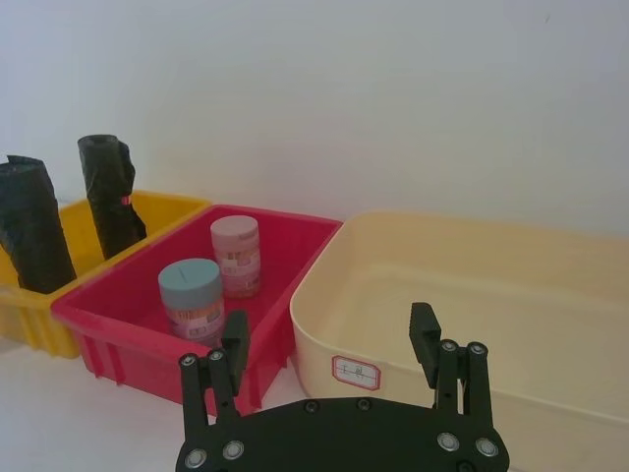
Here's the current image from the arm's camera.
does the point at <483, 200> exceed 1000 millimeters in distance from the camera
No
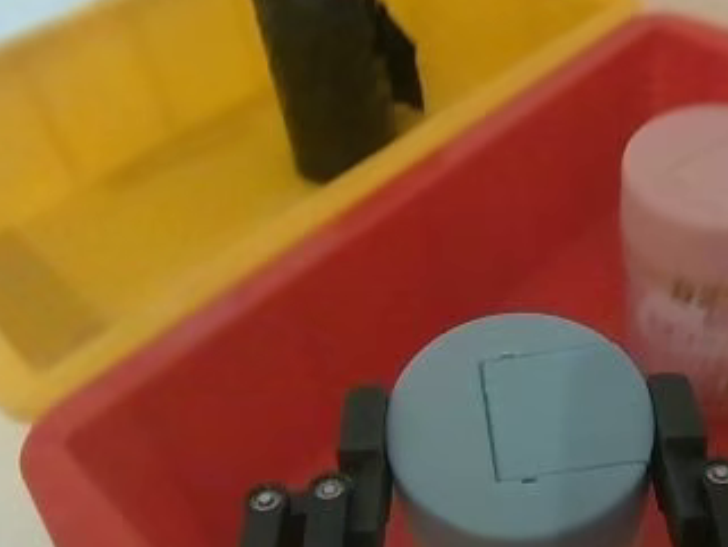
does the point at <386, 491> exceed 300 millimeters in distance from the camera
No
